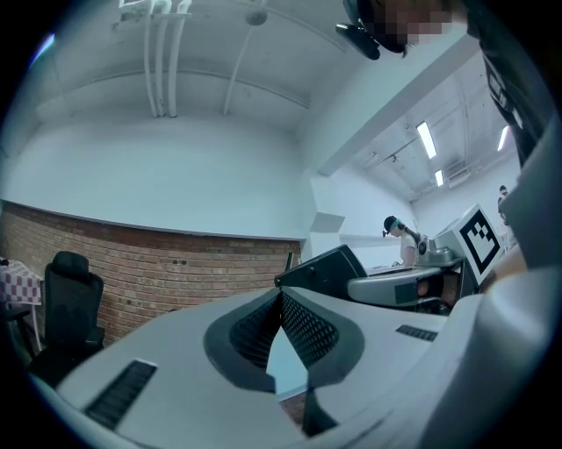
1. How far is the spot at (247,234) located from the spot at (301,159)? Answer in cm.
124 centimeters
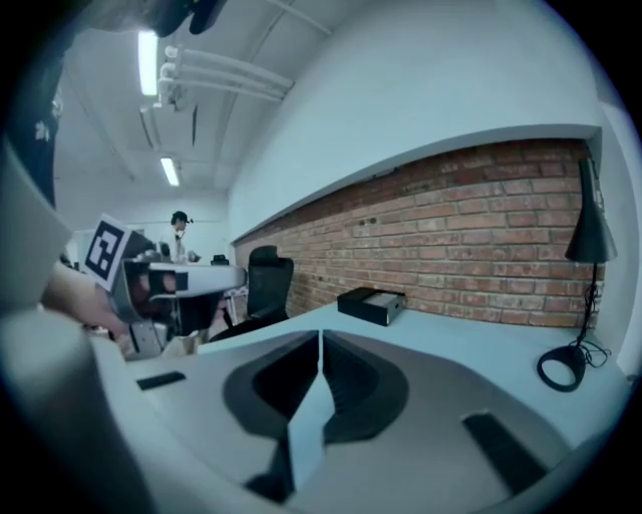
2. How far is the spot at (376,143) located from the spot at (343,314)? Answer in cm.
76 centimeters
